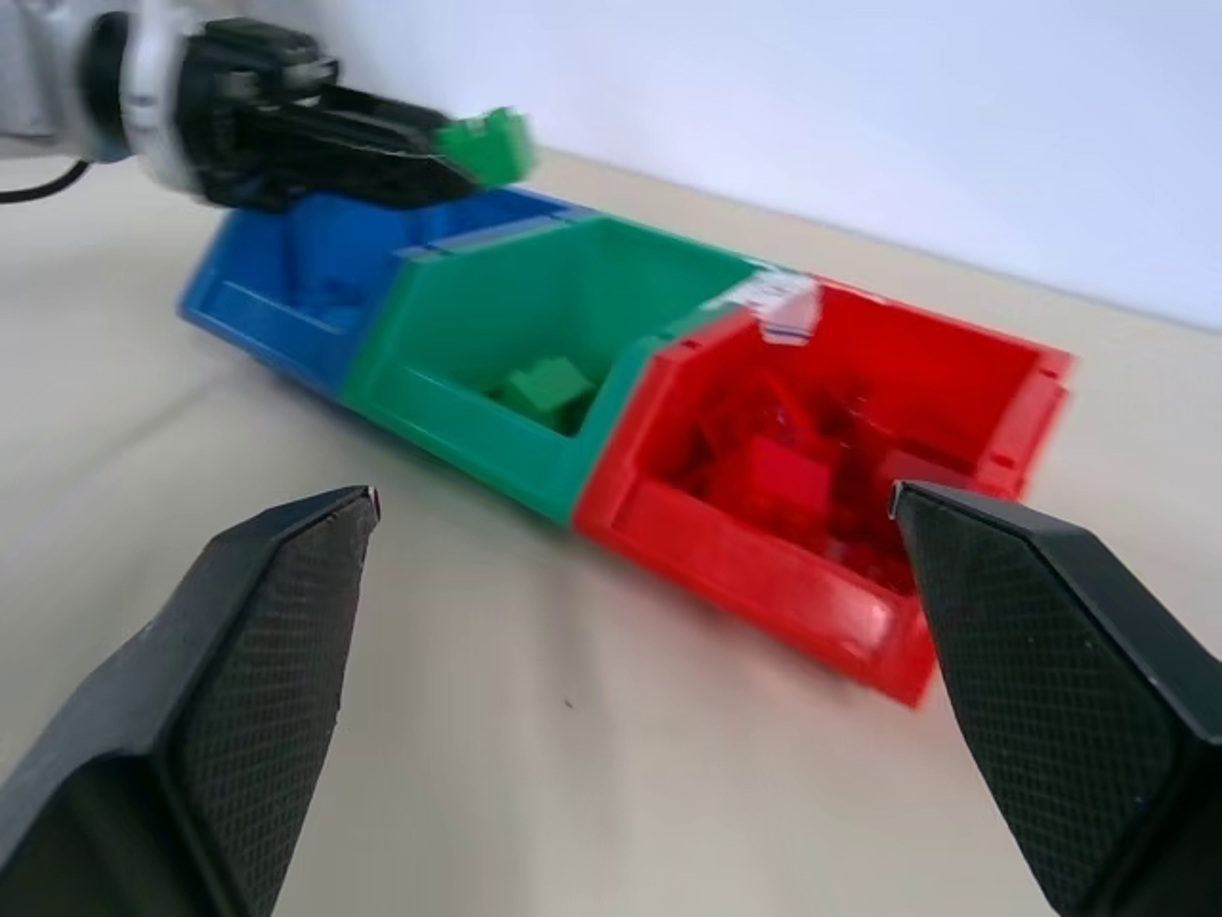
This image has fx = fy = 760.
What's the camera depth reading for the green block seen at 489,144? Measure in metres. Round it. 0.27 m
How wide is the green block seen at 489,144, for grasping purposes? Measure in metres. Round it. 0.03 m
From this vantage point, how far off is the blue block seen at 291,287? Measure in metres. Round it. 0.38 m
